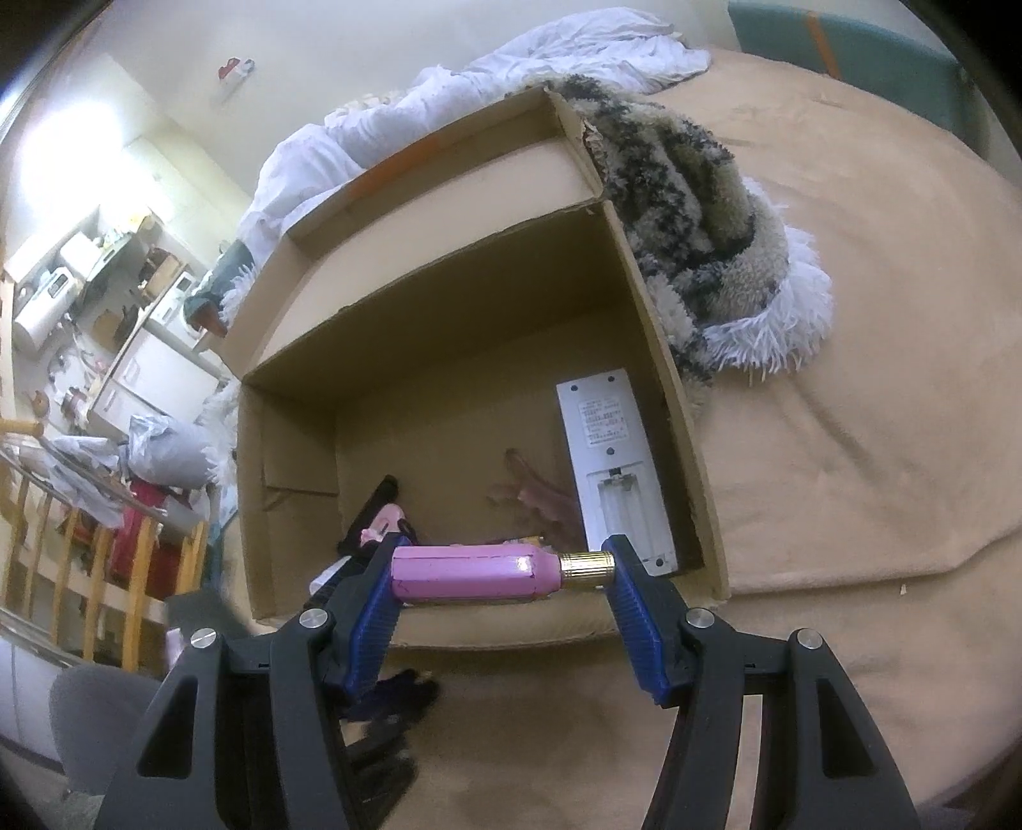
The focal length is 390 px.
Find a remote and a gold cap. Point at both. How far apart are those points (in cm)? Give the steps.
Remote: pixel (609, 472), depth ~ 20.6 cm
Gold cap: pixel (587, 571), depth ~ 10.1 cm
Gap across the image ~ 3.8 cm
Depth gap = 20.6 - 10.1 = 10.5 cm
Total distance = sqrt(gap across the image**2 + depth gap**2) = sqrt(3.8**2 + 10.5**2) = 11.2 cm
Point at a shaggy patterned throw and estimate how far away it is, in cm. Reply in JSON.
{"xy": [695, 242], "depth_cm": 24.8}
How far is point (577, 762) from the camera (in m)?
0.17
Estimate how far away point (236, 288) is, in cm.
30.8
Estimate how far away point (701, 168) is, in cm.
21.8
